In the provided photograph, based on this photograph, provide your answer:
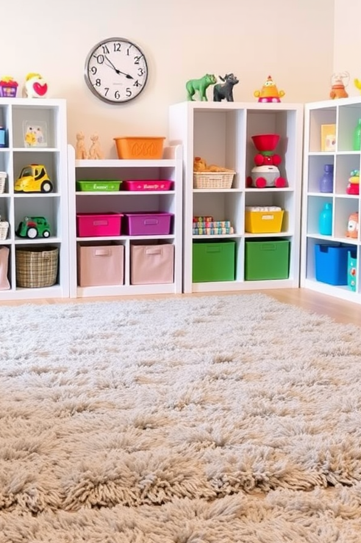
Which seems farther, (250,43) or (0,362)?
(250,43)

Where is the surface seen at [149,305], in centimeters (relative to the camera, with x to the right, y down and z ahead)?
(-18, 20, 420)

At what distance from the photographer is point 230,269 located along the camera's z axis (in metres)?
4.99

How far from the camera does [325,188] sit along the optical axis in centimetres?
495

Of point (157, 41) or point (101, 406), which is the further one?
point (157, 41)

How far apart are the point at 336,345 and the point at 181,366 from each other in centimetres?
77

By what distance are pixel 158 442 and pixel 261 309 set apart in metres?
2.03

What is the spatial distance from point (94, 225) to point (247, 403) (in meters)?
2.44

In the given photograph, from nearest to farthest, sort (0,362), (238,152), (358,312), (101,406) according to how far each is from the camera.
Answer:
1. (101,406)
2. (0,362)
3. (358,312)
4. (238,152)

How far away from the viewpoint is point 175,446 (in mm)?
2113

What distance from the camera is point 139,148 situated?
4762 millimetres

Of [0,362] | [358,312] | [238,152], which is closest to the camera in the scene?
[0,362]

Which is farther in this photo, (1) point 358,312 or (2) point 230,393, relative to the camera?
(1) point 358,312

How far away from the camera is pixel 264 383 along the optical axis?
2.72m

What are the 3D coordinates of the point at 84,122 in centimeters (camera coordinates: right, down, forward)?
(-67, -103, 490)

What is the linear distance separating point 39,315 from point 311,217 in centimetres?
217

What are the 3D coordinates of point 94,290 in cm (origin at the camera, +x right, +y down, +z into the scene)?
(-56, 12, 467)

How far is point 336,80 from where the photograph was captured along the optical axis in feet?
16.2

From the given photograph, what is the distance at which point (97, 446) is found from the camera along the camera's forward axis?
209 cm

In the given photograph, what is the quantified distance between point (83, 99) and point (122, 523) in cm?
370

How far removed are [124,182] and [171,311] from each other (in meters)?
1.15

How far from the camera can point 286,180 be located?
5.13 metres

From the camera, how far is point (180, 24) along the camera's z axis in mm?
5021
